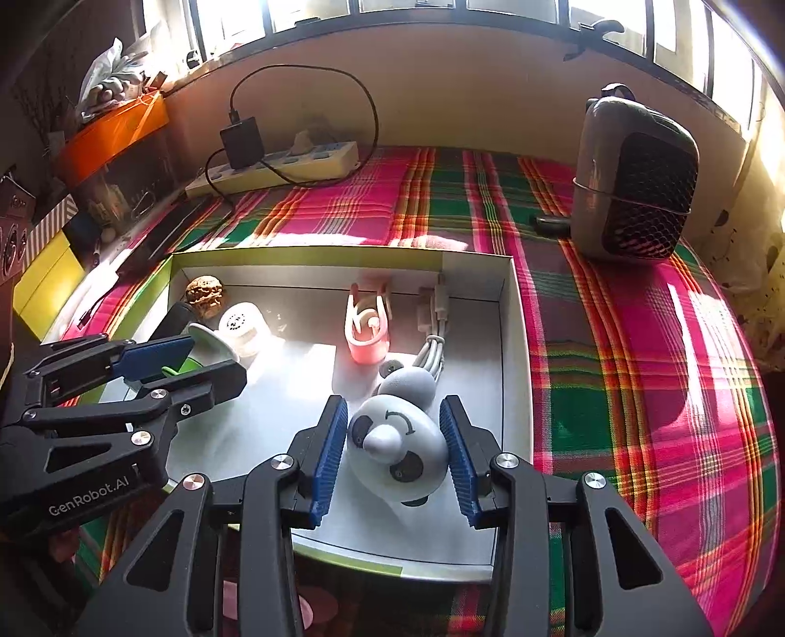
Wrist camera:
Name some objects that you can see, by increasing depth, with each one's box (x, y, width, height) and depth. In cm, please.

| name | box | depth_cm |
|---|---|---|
| pink plastic clip | [344, 283, 46, 82] | 15.1 |
| white coiled cable | [413, 274, 35, 106] | 15.8 |
| white cardboard box | [114, 246, 419, 335] | 19.0 |
| white power strip | [185, 142, 174, 56] | 30.1 |
| black power adapter | [220, 117, 45, 53] | 30.9 |

